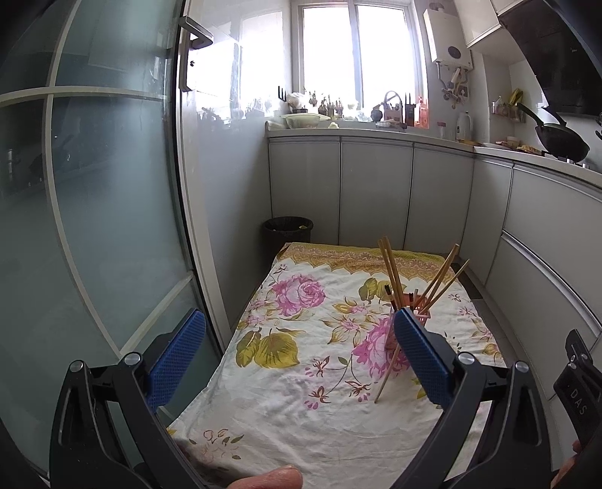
### What's the range from the camera to the surface at (x=225, y=96) (m)? Just the number.
0.694

### Relative to the camera, is the surface at (x=329, y=121) nearer than the surface at (x=117, y=130)?
No

### Check whether the surface at (x=265, y=397) lies at a greater depth than the surface at (x=215, y=71).
No

### Give me the depth of the surface at (x=295, y=286). In m, please. Just the number.
0.636

### Depth to the surface at (x=219, y=316), please. In m, please. Just the number.
0.573

### how far apart the surface at (x=265, y=397) and the surface at (x=295, y=286)
In m, please. Just the number.
0.342

